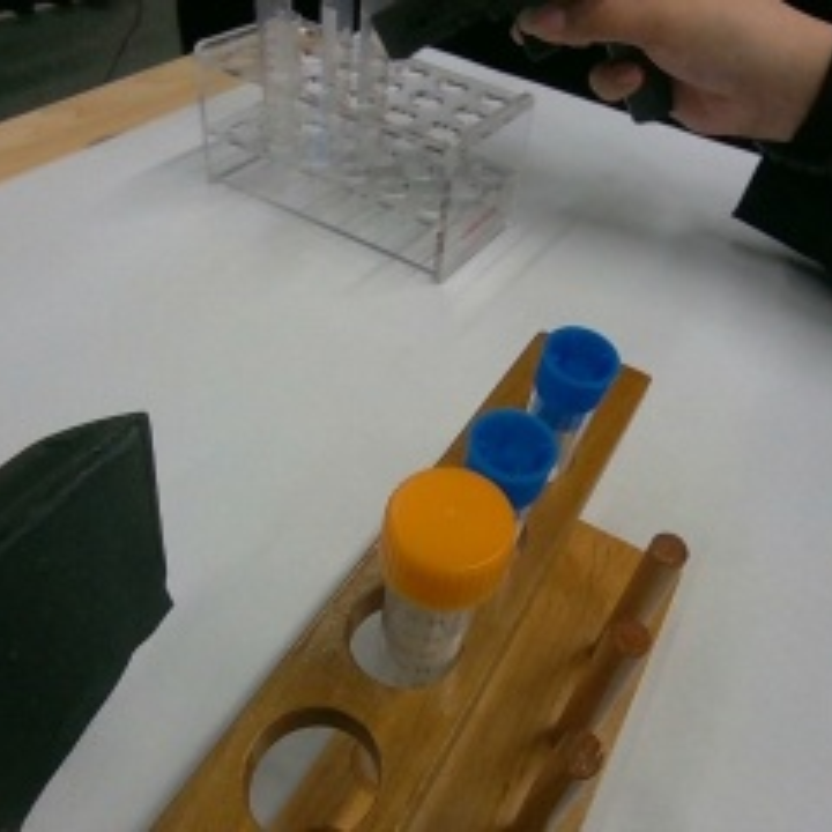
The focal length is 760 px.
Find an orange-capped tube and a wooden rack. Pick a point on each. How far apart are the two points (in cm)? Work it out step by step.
Orange-capped tube: pixel (448, 535), depth ≈ 11.6 cm
Wooden rack: pixel (528, 702), depth ≈ 21.3 cm
Gap across the image ≈ 6.7 cm
Depth gap = 21.3 − 11.6 = 9.7 cm
Total distance = √(gap across the image² + depth gap²) = √(6.7² + 9.7²) = 11.8 cm
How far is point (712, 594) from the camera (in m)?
0.264
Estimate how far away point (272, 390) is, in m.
0.313
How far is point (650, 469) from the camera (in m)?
0.304
